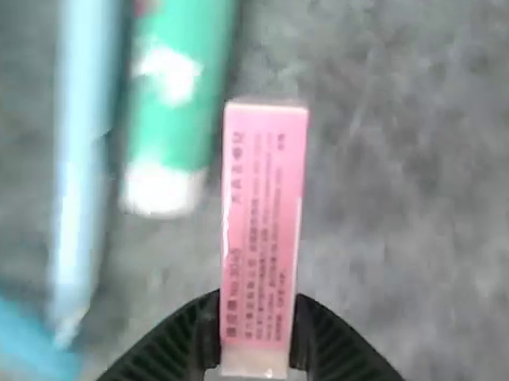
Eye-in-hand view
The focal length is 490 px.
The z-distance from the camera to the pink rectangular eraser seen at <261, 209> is 10 cm.
